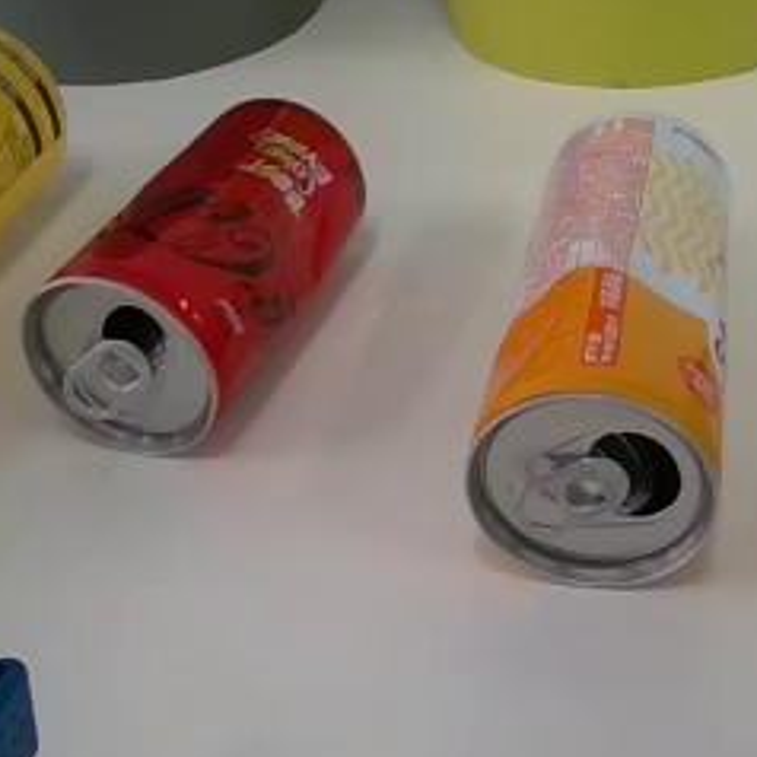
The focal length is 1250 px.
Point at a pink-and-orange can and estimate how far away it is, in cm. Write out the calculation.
Location: (612, 354)
Endpoints: (505, 332), (722, 368)
Span in pixels = √((722 − 505)² + (368 − 332)²) = 220 px
Physical span ≈ 4.8 cm
Depth = focal length × physical span / span in pixels = 1250 × 4.8 / 220 = 27.3 cm
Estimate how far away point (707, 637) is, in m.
0.258
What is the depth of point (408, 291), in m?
0.372
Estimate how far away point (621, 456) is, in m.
0.256
